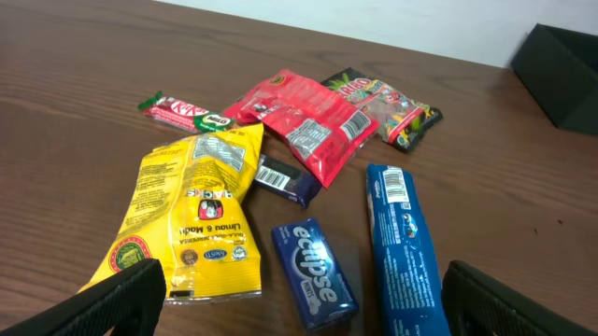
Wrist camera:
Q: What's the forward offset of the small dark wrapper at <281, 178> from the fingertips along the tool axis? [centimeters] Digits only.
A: 17.6
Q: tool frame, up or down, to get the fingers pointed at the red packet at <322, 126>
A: down
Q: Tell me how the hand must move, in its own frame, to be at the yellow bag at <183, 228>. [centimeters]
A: left 7.8, down 5.3 and forward 9.3
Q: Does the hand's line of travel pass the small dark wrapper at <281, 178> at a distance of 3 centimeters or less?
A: no
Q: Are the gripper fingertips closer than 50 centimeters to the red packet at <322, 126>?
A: yes
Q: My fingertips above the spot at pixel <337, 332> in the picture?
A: yes
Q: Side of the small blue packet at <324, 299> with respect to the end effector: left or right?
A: right
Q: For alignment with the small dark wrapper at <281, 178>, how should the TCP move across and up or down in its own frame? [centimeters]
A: left 1.8 and down 5.9
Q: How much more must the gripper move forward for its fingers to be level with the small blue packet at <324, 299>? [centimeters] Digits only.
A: 7.3
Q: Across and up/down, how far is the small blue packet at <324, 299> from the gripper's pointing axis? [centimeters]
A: right 1.6 and down 9.6
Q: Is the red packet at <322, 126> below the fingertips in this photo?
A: no
